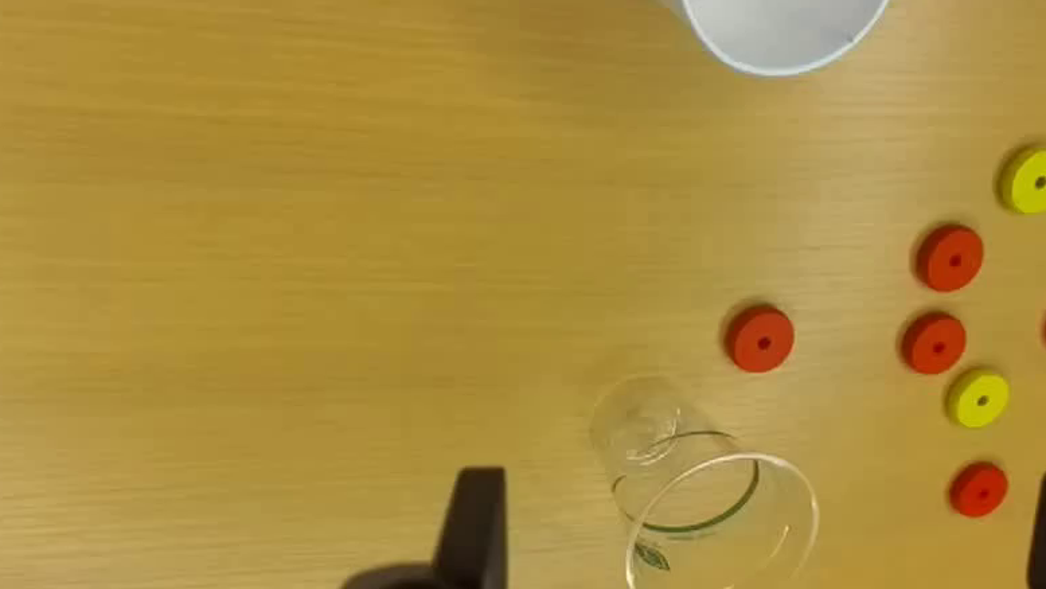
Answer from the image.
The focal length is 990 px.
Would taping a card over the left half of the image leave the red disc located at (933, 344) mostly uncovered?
yes
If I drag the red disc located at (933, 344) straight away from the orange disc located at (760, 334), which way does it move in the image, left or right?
right
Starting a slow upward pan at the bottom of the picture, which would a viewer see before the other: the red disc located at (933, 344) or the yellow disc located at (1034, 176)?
the red disc
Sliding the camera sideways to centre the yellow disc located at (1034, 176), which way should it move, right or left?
right
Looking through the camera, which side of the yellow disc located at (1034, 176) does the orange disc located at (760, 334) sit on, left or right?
left
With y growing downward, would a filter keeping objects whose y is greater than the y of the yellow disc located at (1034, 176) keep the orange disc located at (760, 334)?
yes
